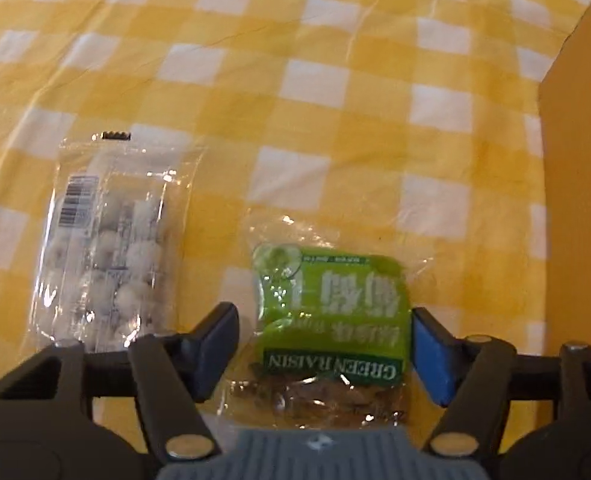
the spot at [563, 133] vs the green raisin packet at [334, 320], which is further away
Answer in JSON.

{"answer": "spot at [563, 133]"}

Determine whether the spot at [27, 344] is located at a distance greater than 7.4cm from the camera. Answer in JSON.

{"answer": true}

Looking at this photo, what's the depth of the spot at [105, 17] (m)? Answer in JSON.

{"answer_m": 0.217}

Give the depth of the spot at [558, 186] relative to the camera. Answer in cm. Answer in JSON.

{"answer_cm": 17.6}

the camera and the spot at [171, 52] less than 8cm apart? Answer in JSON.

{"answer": false}

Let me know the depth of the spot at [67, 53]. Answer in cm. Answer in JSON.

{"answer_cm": 20.7}

